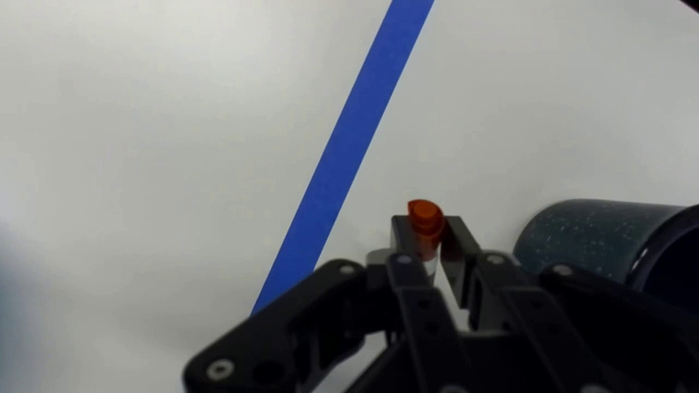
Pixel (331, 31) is 0.00 m above the table.
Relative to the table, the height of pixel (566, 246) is 0.04 m.
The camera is 0.24 m above the table.
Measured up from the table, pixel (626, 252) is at 0.08 m.
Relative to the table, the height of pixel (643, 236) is 0.08 m.
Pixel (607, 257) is 0.08 m above the table.
